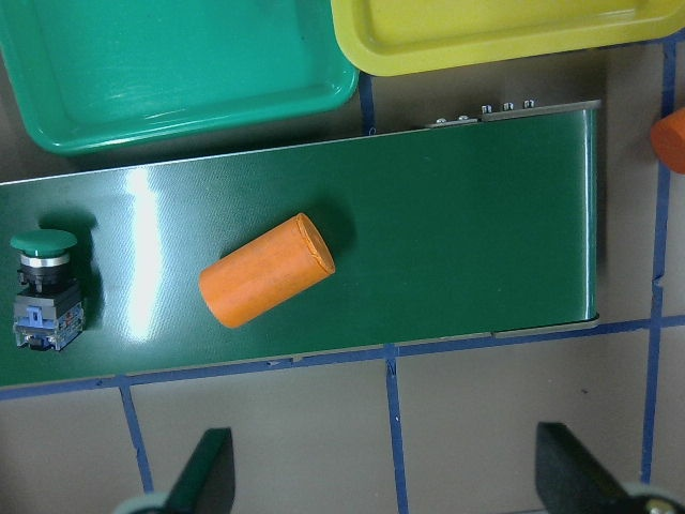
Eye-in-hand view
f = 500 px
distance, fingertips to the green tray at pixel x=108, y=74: 35 centimetres
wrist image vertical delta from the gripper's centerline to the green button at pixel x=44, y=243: Up 5 centimetres
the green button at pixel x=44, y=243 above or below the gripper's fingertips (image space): Above
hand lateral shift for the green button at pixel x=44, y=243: Left 21 centimetres
